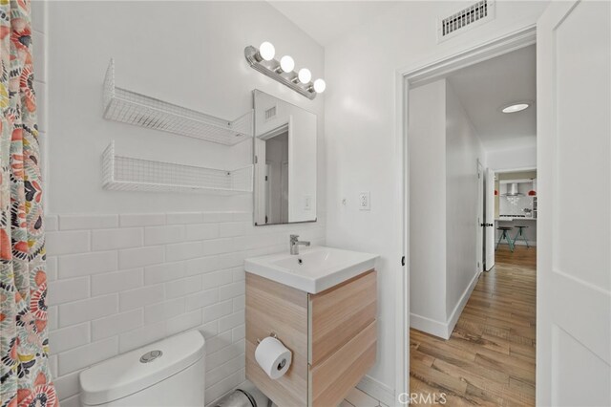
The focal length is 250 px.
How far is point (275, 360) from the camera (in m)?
1.159
